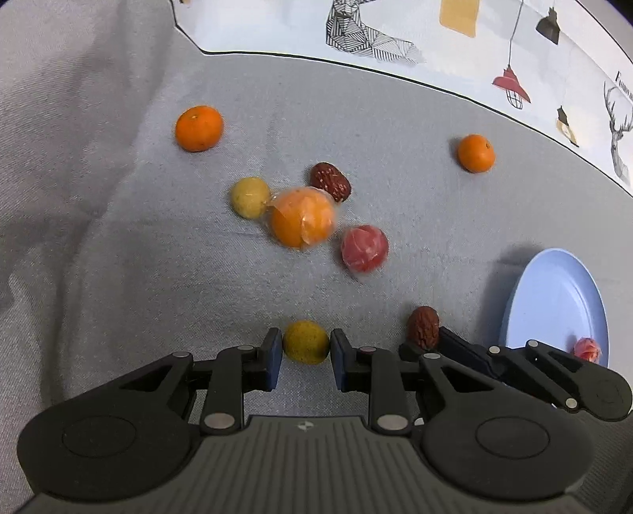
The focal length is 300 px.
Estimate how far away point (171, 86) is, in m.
0.216
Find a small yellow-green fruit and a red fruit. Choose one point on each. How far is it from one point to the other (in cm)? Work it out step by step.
Small yellow-green fruit: pixel (306, 341), depth: about 14.3 cm
Red fruit: pixel (366, 245), depth: about 18.0 cm
Gap in the image plane: about 6.2 cm
Depth gap = 18.0 - 14.3 = 3.7 cm
Total distance = sqrt(gap in the image plane^2 + depth gap^2) = sqrt(6.2^2 + 3.7^2) = 7.2 cm
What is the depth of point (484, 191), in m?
0.242
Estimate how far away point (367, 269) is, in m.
0.184
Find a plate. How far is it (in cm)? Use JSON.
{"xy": [554, 304], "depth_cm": 21.2}
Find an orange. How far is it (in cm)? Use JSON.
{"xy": [198, 125], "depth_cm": 18.7}
